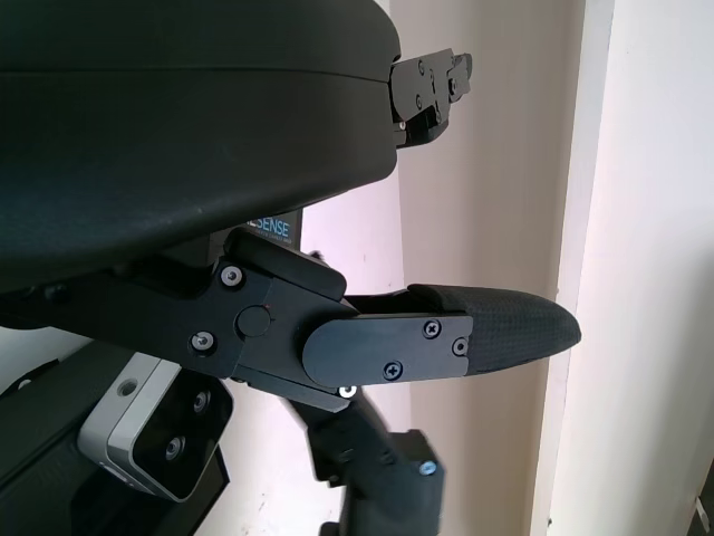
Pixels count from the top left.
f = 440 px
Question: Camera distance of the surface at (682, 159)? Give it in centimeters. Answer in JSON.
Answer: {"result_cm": 38.6}

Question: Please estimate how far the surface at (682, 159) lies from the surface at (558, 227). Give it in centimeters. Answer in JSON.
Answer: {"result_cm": 11.6}

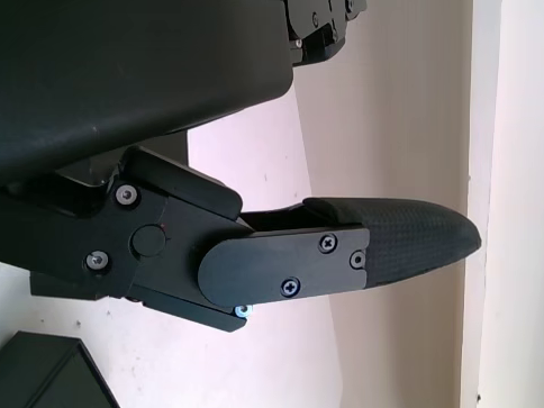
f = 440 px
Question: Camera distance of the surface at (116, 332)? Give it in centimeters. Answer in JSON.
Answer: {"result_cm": 21.7}

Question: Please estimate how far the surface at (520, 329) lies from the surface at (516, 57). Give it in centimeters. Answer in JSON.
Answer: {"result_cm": 32.7}

